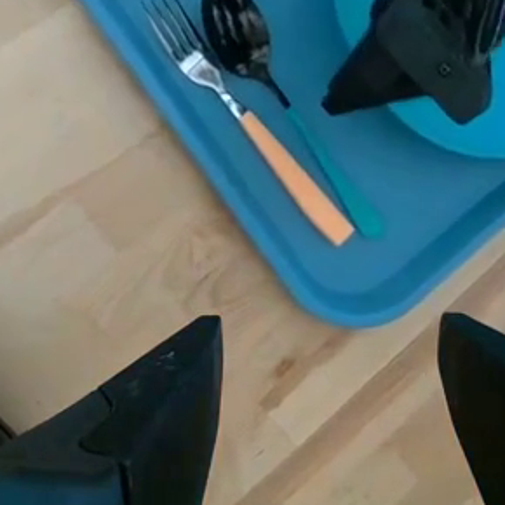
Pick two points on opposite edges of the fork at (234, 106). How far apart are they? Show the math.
Actual size ≈ 20.1 cm
Edge pixels: (153, 1), (340, 244)
Size in the image = sqrt((340 - 153)^2 + (244 - 1)^2) = 307 px
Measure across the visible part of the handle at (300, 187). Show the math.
Actual size ≈ 11.0 cm
Edge pixels: (240, 119), (346, 239)
Size in the image = sqrt((346 - 240)^2 + (239 - 119)^2) = 160 px
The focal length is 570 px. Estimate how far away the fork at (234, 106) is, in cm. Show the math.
Distance from the camera = focal length * actual size / size in the image = 570 * 20.1 / 307 = 37.3 cm
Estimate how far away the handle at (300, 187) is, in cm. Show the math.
Distance from the camera = focal length * actual size / size in the image = 570 * 11.0 / 160 = 39.2 cm
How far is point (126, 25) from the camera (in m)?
0.344
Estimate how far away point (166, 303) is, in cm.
37.3
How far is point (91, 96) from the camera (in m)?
0.349
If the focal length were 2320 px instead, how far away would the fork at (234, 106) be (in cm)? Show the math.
Distance from the camera = focal length * actual size / size in the image = 2320 * 20.1 / 307 = 151.9 cm
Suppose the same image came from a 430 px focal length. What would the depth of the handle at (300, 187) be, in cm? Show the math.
Distance from the camera = focal length * actual size / size in the image = 430 * 11.0 / 160 = 29.6 cm
